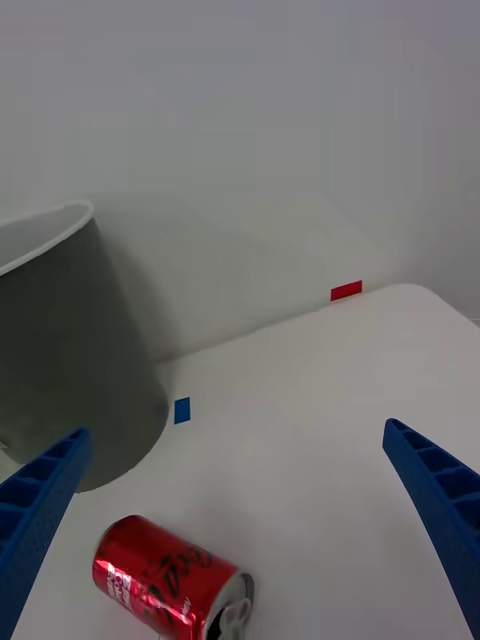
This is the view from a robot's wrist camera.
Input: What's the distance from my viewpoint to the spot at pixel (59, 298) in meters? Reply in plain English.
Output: The camera sees the spot at pixel (59, 298) at a depth of 0.292 meters.
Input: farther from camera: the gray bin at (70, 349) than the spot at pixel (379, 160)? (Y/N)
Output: N
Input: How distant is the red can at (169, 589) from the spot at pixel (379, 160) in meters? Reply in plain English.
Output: As the crow flies, the spot at pixel (379, 160) to the red can at (169, 589) is 0.451 meters.
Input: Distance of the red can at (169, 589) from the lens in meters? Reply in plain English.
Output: The z-distance from the camera to the red can at (169, 589) is 0.233 meters.
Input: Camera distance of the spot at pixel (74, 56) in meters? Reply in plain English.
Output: From where the picture was taken, the spot at pixel (74, 56) is about 0.341 meters away.
